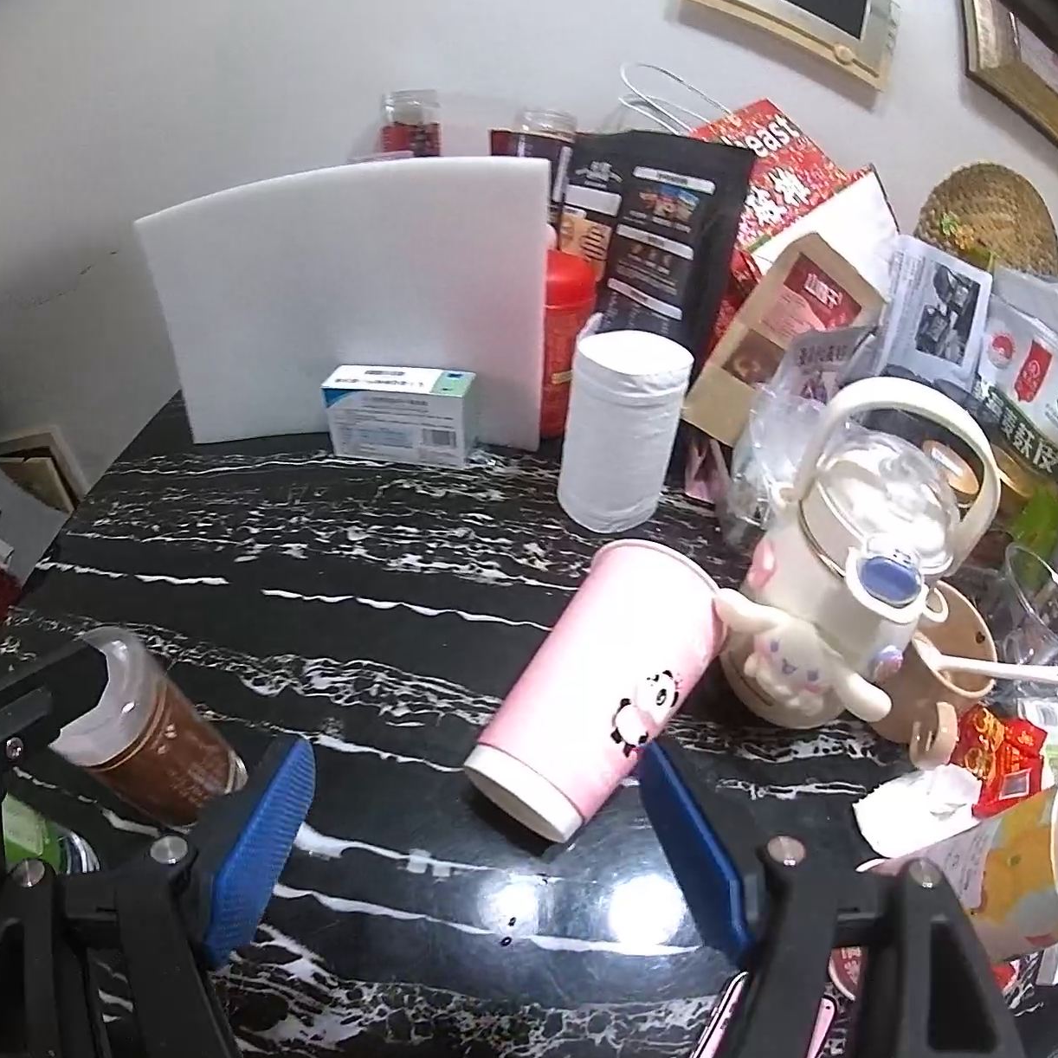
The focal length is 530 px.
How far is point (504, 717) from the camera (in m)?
0.239
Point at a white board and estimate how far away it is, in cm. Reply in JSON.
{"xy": [414, 261], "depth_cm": 34.0}
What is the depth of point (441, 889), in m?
0.238
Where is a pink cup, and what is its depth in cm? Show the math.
Position in the image: (640, 633)
Edge pixels: (539, 649), (664, 727)
Apparent size = sqrt((664 - 539)**2 + (727 - 649)**2) = 147 px
Physical size ~ 7.1 cm
Distance from the camera = focal length * physical size / apparent size = 530 * 7.1 / 147 = 25.6 cm
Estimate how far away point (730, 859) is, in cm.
7.2
